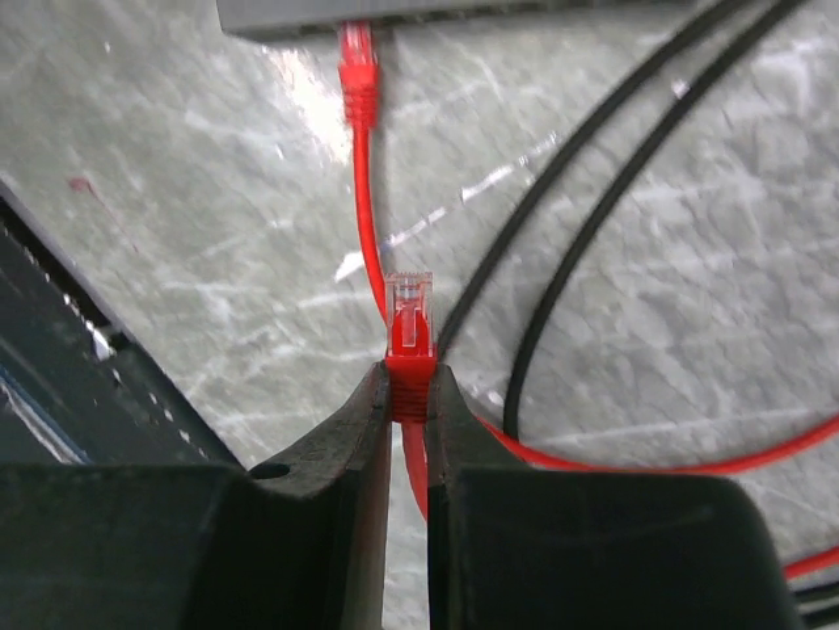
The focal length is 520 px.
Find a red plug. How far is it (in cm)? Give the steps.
Location: (359, 66)
Endpoints: (340, 76), (378, 76)
Size in pixels = 378 − 340 = 38 px
Actual size ≈ 1.3 cm
Distance = focal length × actual size ÷ size in pixels = 520 × 1.3 ÷ 38 = 17.8 cm
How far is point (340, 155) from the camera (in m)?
0.204
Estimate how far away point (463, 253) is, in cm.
21.3
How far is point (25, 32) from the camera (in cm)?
20.2
